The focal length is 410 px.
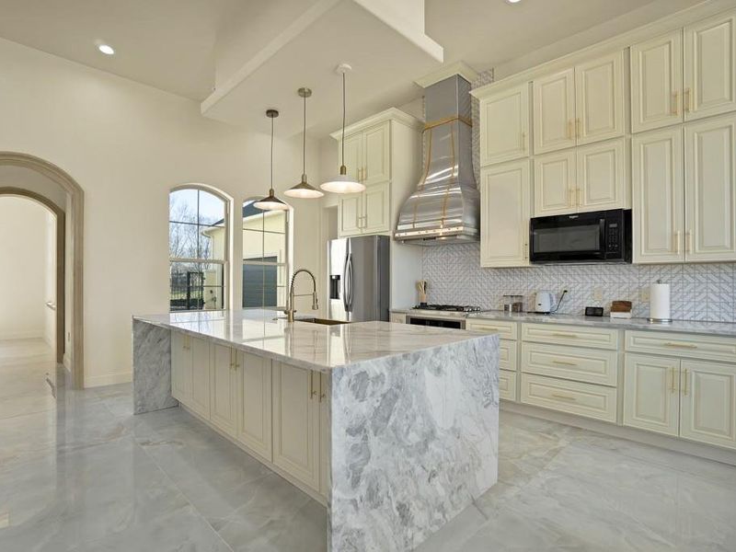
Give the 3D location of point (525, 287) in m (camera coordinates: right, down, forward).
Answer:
(1.61, 0.12, 4.15)

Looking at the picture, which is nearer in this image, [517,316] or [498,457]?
[498,457]

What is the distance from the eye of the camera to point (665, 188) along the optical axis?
3.06 meters

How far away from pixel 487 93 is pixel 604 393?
296 cm

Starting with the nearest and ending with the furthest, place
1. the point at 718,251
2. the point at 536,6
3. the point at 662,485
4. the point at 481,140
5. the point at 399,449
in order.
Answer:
the point at 399,449
the point at 662,485
the point at 718,251
the point at 536,6
the point at 481,140

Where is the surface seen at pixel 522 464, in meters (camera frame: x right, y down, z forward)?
(0.99, 1.21, 2.61)

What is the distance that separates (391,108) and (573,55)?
85.7 inches

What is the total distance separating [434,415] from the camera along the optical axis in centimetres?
192

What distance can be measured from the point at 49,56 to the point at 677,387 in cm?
642

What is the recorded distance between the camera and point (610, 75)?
130 inches

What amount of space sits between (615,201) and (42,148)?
18.1 ft

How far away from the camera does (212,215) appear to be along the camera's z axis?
5.58 m

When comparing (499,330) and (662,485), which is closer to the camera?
(662,485)

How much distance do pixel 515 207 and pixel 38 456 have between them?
13.8 feet

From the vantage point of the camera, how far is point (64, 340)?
563 centimetres

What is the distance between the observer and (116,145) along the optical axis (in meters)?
4.69

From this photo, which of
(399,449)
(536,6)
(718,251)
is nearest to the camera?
(399,449)

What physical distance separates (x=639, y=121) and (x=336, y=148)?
13.9 feet

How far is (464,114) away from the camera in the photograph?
14.8 feet

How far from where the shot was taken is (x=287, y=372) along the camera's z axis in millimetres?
2210

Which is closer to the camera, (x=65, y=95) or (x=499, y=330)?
(x=499, y=330)

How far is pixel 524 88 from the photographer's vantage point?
381 centimetres

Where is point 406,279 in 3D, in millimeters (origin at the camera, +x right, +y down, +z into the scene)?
(462, 39, 4913)
